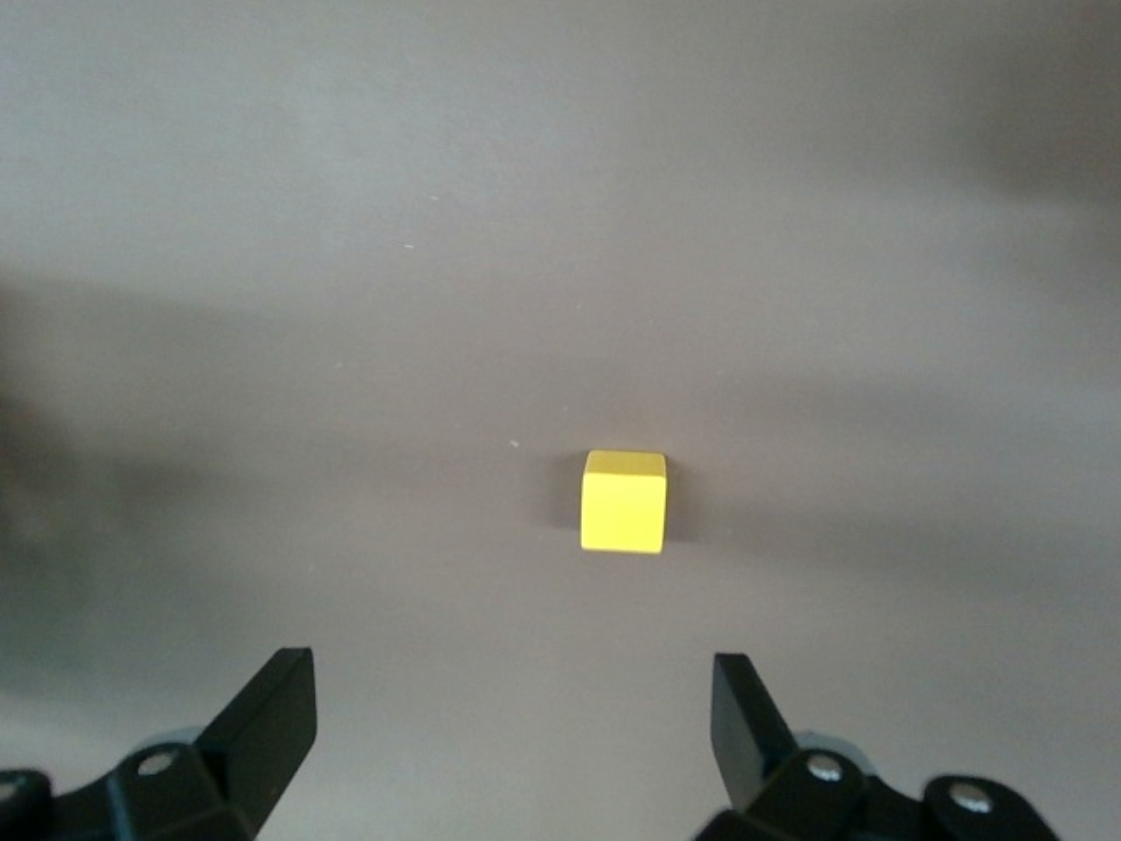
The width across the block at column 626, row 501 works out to 51 mm.
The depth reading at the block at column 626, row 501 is 404 mm.
